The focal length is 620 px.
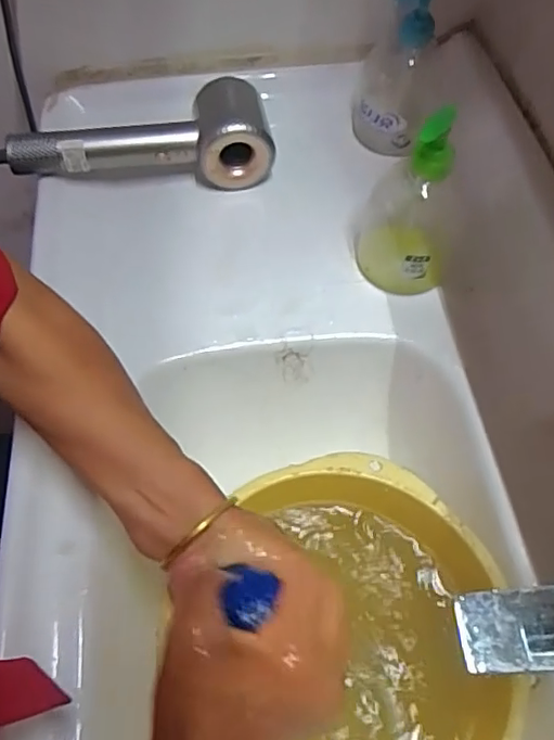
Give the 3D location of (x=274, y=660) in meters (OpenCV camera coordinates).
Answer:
(-0.001, 0.125, 0.269)

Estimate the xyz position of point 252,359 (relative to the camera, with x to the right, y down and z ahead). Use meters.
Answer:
(-0.023, -0.010, 0.553)

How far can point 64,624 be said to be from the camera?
42.0 centimetres

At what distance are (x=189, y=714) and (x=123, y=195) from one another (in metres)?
0.516

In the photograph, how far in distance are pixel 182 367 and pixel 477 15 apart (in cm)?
47.5

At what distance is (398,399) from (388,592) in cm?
16.7

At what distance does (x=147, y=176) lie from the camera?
644 mm

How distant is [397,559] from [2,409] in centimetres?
104.7

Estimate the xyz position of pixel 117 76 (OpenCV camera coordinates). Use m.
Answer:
(-0.178, -0.327, 0.681)

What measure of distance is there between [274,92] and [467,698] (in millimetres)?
610

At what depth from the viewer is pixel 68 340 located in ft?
1.206

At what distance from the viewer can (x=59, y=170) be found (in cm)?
60.7

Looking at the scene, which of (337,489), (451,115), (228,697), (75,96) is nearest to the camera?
(228,697)

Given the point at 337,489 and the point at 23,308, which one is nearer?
the point at 23,308

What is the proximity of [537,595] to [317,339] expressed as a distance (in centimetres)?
29.5

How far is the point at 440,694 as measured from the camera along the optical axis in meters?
0.449

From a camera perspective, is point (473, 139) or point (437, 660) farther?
point (473, 139)

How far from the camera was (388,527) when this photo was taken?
1.652 feet

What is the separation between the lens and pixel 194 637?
0.929 ft

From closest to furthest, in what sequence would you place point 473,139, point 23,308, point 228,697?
point 228,697 → point 23,308 → point 473,139

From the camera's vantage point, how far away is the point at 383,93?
2.135ft

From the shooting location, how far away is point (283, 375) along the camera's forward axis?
568mm
